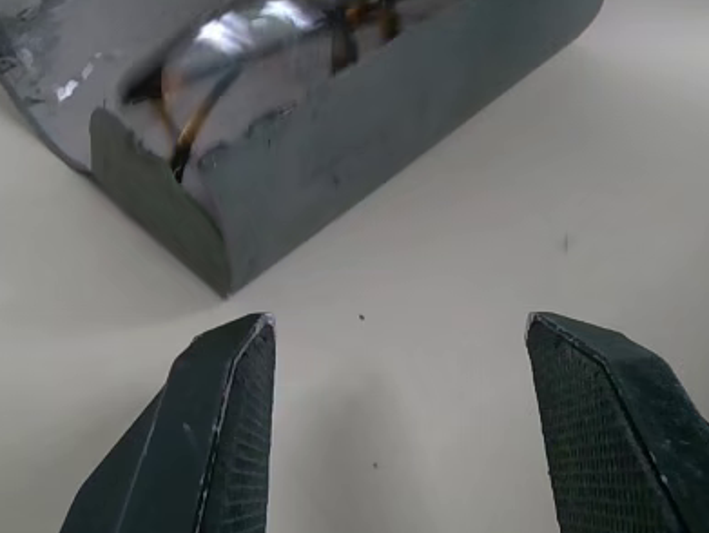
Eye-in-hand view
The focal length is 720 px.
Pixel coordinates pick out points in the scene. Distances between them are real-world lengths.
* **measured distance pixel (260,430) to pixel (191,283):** 7.0cm
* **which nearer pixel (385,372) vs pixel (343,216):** pixel (385,372)
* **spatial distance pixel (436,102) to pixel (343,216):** 3.9cm
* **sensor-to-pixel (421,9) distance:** 19.4cm
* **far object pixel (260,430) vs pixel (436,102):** pixel (436,102)
